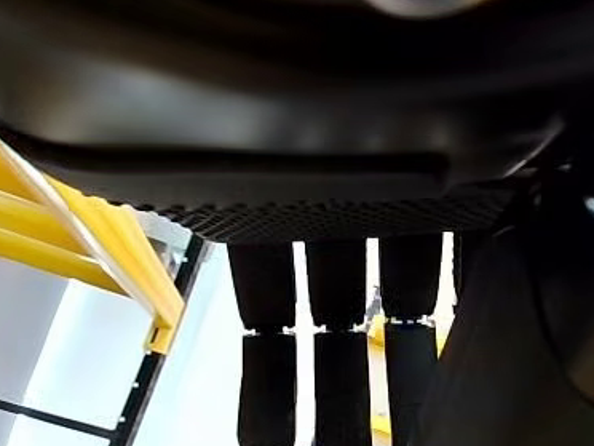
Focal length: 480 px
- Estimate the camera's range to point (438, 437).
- 0.069 meters.
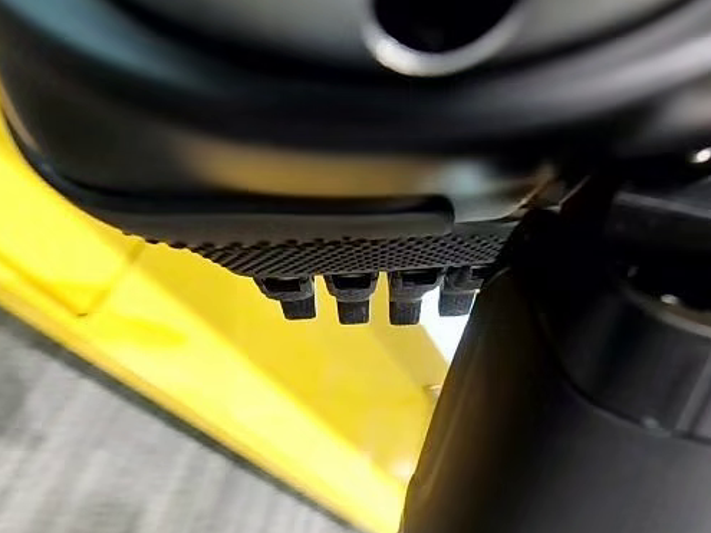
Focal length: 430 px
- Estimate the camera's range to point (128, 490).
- 0.553 meters.
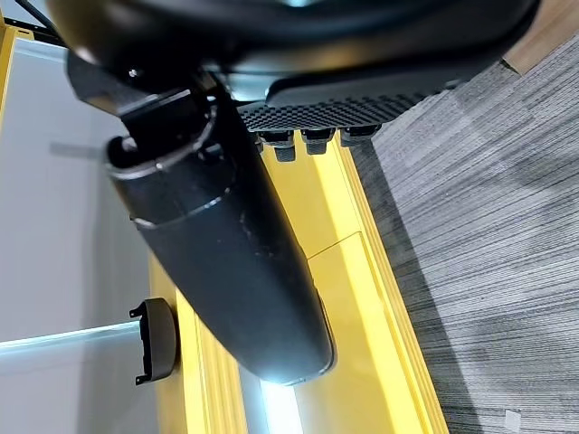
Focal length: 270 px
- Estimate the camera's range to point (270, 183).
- 0.064 meters.
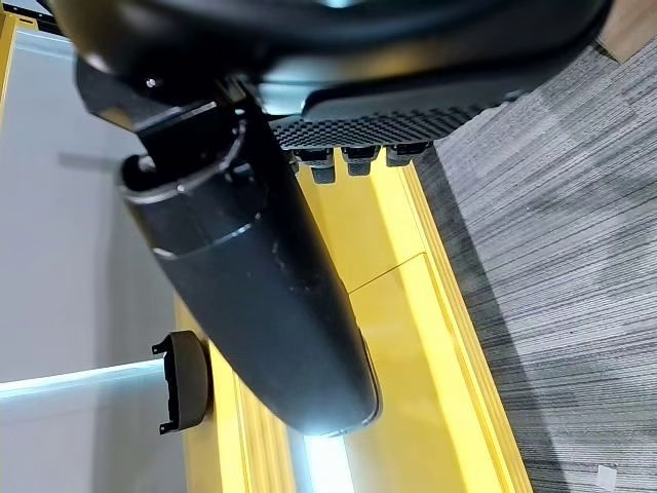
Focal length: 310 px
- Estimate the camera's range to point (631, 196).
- 0.492 meters.
